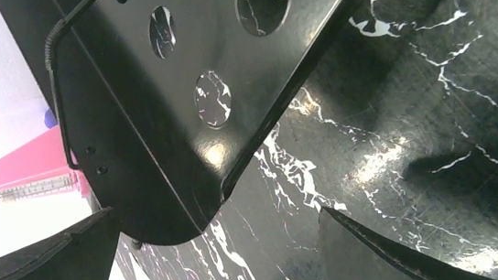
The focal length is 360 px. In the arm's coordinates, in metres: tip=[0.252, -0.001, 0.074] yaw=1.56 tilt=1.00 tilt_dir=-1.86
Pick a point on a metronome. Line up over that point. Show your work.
Metronome: at (28, 175)
Spot straight below the gripper: (325, 167)
Error right in the picture ≈ -0.367 m
Error up in the picture ≈ -0.185 m
Picture right, in the arm's axes = (cos(yaw), sin(yaw)) = (cos(1.56), sin(1.56)) = (0.011, 1.000)
Picture up, in the arm's axes = (-sin(yaw), cos(yaw)) = (-1.000, 0.011)
Move = error right × picture right + error up × picture up = -0.367 × (0.011, 1.000) + (-0.185) × (-1.000, 0.011) = (0.181, -0.369) m
New position = tip + move = (0.252, -0.001) + (0.181, -0.369) = (0.433, -0.370) m
Distance to move = √(0.181² + (-0.369)²) = 0.411 m
Lined up to begin with (within 0.02 m)? 0.411 ≥ 0.02, so no
